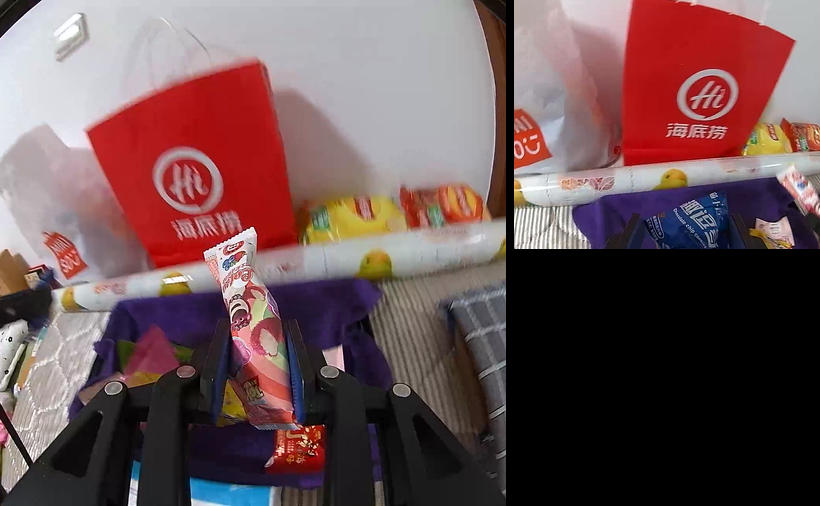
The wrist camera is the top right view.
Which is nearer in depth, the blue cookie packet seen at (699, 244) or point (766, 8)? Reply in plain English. Comparing how far the blue cookie packet seen at (699, 244) and point (766, 8) are from the camera, the nearer is the blue cookie packet seen at (699, 244).
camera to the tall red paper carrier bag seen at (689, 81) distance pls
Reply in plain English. The image puts the tall red paper carrier bag seen at (689, 81) at a depth of 25.0 centimeters.
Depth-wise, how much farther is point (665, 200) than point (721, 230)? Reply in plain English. Compared with point (721, 230), point (665, 200) is farther from the lens by 17.4 centimeters.
